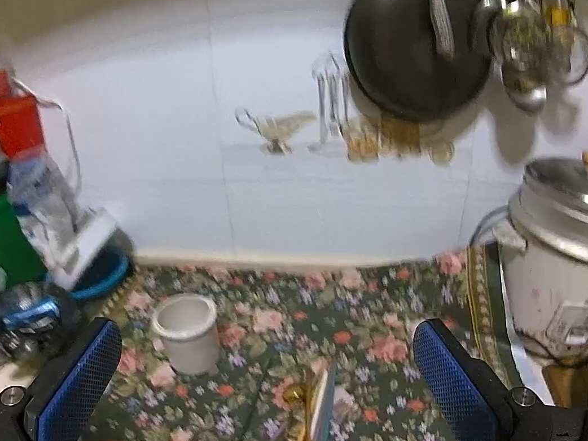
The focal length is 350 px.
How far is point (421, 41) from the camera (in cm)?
38.7
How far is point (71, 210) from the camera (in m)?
0.72
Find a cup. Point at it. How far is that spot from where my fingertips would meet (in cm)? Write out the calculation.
Where the fingertips would meet: at (267, 321), depth ≈ 12.9 cm
Cup: at (182, 319), depth ≈ 49.8 cm
Forward = object depth - fingertip depth = 49.8 - 12.9 = 36.9 cm
Right of the fingertips ≈ -12.3 cm
Down from the fingertips ≈ 10.4 cm
Distance = √(forward² + right² + down²) = √(36.9² + (-12.3)² + 10.4²) = 40.3 cm
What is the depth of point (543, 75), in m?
0.37
